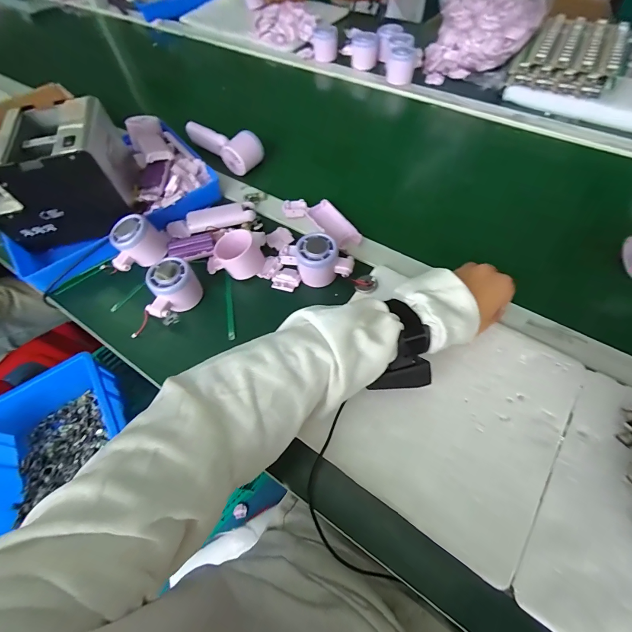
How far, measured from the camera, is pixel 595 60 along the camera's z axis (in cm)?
57.1

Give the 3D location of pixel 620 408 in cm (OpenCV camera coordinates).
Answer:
(31.8, 9.7, 34.4)

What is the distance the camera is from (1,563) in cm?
15.5

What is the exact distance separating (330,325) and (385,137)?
719mm

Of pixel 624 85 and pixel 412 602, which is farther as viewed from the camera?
pixel 624 85

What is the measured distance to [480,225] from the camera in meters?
0.81

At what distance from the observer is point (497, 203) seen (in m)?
0.78

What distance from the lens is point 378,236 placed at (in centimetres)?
84.5

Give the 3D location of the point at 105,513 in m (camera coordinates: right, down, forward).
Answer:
(-0.114, 0.107, 0.178)

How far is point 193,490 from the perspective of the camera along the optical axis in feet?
0.67

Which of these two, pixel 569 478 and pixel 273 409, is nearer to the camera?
pixel 273 409

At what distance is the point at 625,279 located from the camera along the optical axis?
0.46 metres

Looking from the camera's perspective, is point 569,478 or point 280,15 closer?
point 569,478

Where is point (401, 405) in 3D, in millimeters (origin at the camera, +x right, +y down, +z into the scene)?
(95, 99, 364)

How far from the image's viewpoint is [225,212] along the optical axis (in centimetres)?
52.7

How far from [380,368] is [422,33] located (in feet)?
4.17

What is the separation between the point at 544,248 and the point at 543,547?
2.122ft

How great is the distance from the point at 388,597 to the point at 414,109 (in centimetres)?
90.5

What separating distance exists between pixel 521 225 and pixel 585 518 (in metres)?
0.65

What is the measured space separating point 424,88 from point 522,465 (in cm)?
72.6

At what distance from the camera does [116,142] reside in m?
0.50

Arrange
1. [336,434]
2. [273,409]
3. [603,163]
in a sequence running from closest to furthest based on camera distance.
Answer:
1. [273,409]
2. [336,434]
3. [603,163]

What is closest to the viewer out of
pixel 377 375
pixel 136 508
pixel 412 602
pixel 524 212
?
pixel 136 508
